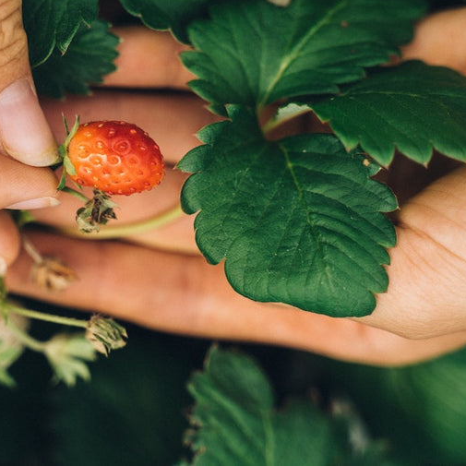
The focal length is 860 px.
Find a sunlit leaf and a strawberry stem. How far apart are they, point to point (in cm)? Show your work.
Sunlit leaf: at (290, 217), depth ~ 15.4 cm
Strawberry stem: at (128, 227), depth ~ 18.6 cm
Difference in the image plane ~ 3.1 cm
Depth difference = 18.6 - 15.4 = 3.2 cm
Distance = sqrt(difference in the image plane**2 + depth difference**2) = sqrt(3.1**2 + 3.2**2) = 4.5 cm
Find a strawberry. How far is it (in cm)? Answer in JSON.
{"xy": [109, 166], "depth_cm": 14.6}
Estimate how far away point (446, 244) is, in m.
0.158
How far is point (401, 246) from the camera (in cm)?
15.9
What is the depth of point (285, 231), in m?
0.153
